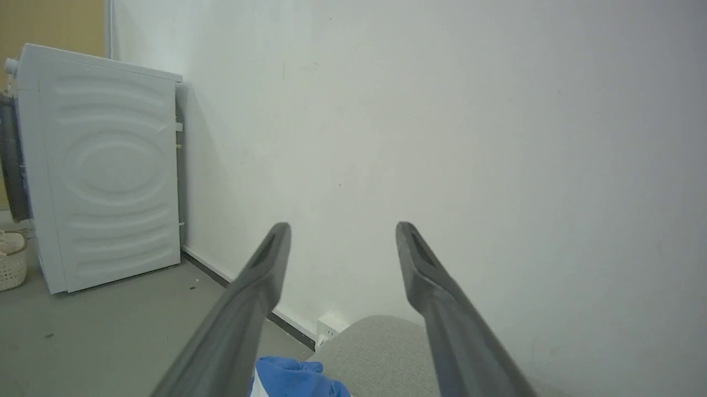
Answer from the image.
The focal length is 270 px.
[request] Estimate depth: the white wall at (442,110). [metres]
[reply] 0.556 m.
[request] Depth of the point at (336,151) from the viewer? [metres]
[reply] It's about 0.738 m away.
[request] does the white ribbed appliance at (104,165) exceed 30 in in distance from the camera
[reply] Yes.
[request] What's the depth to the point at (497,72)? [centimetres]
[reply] It's roughly 48.8 cm from the lens.
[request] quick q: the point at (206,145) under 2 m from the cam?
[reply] Yes.
